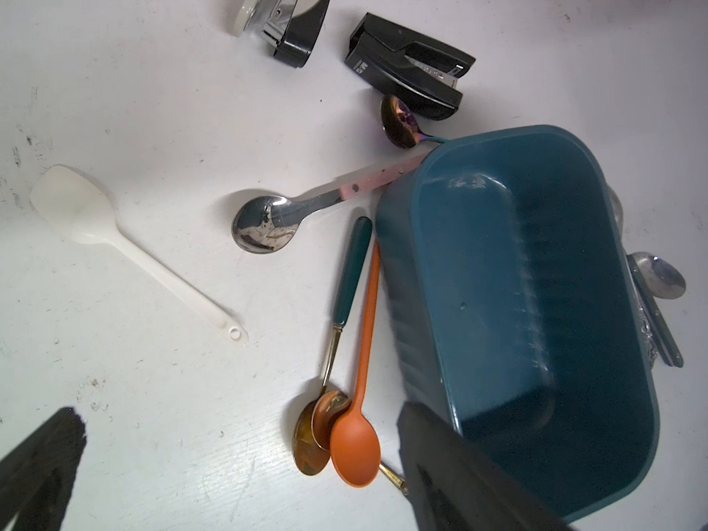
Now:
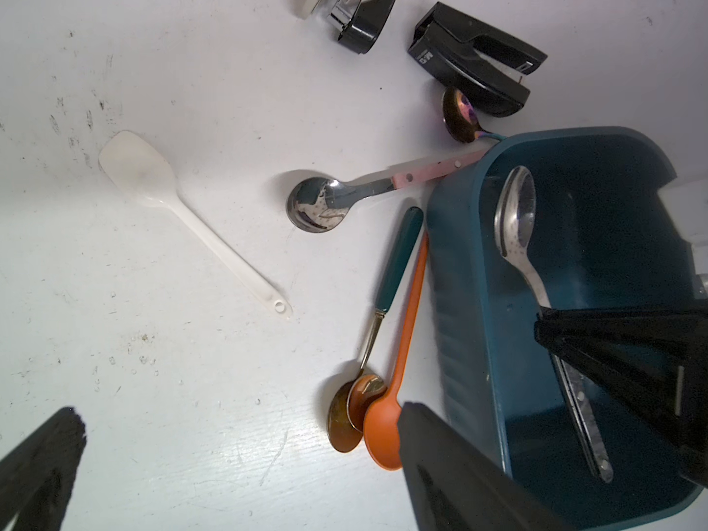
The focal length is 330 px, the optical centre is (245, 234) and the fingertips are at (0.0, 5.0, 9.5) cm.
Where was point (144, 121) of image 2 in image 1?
[77, 154]
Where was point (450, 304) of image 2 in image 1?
[405, 312]
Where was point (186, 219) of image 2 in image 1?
[130, 252]
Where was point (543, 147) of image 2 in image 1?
[479, 149]
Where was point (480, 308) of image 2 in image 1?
[429, 315]
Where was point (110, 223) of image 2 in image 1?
[47, 265]
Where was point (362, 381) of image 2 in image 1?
[325, 399]
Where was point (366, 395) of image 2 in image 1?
[331, 412]
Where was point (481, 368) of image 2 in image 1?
[436, 373]
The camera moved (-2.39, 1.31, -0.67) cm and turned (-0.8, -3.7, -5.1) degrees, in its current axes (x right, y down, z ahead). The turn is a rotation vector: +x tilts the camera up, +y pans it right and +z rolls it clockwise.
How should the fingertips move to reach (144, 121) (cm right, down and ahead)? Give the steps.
In image 1: (77, 154)
Lens distortion: small
Corrected for the turn = (77, 154) rotated by (0.8, 3.7, 5.1) degrees = (110, 138)
Shift in x = 110 - 144 = -34 px
Pixels from centre = 110 - 245 = -135 px
Depth = (focal length * move right - pixels from centre * move ahead) / shift = (330 * (-2.39) - (-135) * (-0.67)) / (-34) = (-788.7 - 90.45) / (-34) = -879.15 / (-34) = 25.9 cm
Right of the camera: about -8.0 cm
Down from the camera: about -8.3 cm
From the fingertips = (right, down, depth) - fingertips = (-8.0, -8.3, 25.9) - (0.0, 5.0, 9.5) = (-8.0, -13.3, 16.4) cm
Between the fingers? no
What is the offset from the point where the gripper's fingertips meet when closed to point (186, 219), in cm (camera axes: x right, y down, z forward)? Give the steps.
In image 1: (130, 252)
Lens distortion: small
Corrected for the turn = (130, 252) rotated by (0.8, 3.7, 5.1) degrees = (153, 238)
Shift in x = 153 - 186 = -33 px
Pixels from centre = 153 - 245 = -92 px
Depth = (focal length * move right - pixels from centre * move ahead) / shift = (330 * (-2.39) - (-92) * (-0.67)) / (-33) = (-788.7 - 61.64) / (-33) = -850.34 / (-33) = 25.8 cm
Right of the camera = (x - centre x) * depth / focal length = (186 - 245) * 25.8 / 330 = -4.6 cm
Down from the camera = (y - centre y) * depth / focal length = (219 - 234) * 25.8 / 330 = -1.2 cm
From the fingertips = (right, down, depth) - fingertips = (-4.6, -1.2, 25.8) - (0.0, 5.0, 9.5) = (-4.6, -6.2, 16.3) cm
Between the fingers? no
